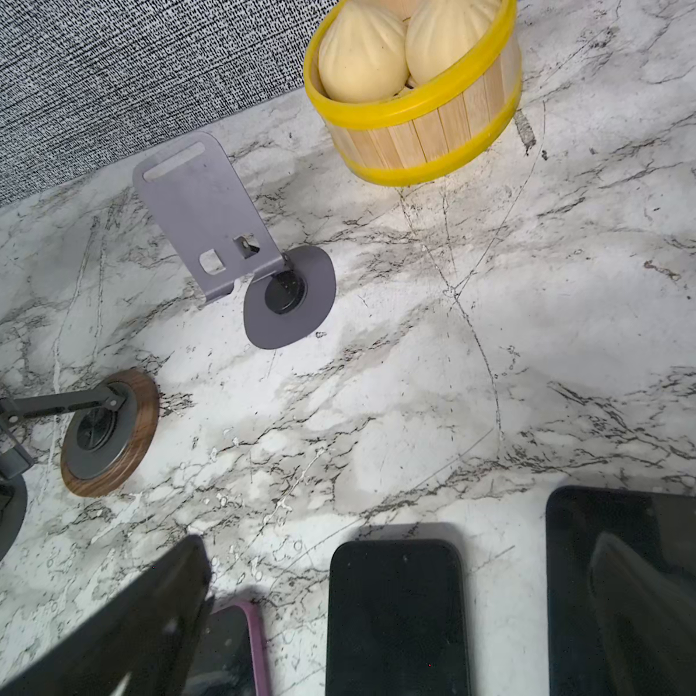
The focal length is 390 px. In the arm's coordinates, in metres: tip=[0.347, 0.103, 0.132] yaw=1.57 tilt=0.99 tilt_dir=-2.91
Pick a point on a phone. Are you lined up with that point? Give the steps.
Phone: pixel (397, 647)
Going straight down, the gripper lands at: (486, 563)
Gap right in the image ≈ -0.045 m
Gap up in the image ≈ -0.034 m
Image right, in the arm's axes = (cos(yaw), sin(yaw)) = (cos(1.57), sin(1.57)) = (0.001, 1.000)
Image up, in the arm's axes = (-sin(yaw), cos(yaw)) = (-1.000, 0.001)
Move = gap right × image right + gap up × image up = -0.045 × (0.001, 1.000) + (-0.034) × (-1.000, 0.001) = (0.034, -0.045) m
New position = tip + move = (0.347, 0.103) + (0.034, -0.045) = (0.381, 0.058) m
Distance to move = √(0.034² + (-0.045)²) = 0.056 m
Lined up (within 0.02 m)? 0.056 ≥ 0.02, so no
